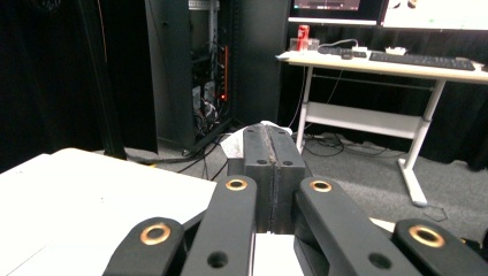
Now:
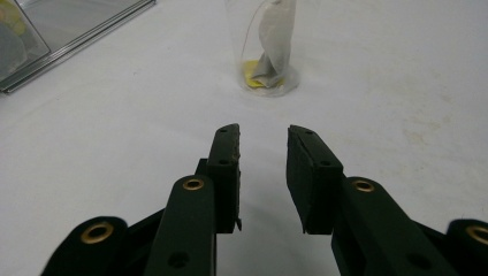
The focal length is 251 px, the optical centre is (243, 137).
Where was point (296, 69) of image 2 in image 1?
out of view
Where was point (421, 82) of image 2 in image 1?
out of view
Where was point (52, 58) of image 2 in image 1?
out of view
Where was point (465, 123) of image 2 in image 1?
out of view
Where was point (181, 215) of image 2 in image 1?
on the gripper
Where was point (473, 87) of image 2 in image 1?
out of view
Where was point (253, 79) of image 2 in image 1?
out of view
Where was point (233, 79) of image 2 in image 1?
out of view
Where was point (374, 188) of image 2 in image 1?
on the gripper
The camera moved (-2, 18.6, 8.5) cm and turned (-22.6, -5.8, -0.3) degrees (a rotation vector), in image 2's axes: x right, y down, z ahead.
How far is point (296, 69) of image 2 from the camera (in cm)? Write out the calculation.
In image 1: out of view, so can't triangulate
Depth by eye ≈ 20.1 cm
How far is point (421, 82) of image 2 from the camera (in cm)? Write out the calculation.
In image 1: out of view, so can't triangulate
Depth by eye ≈ 18.5 cm
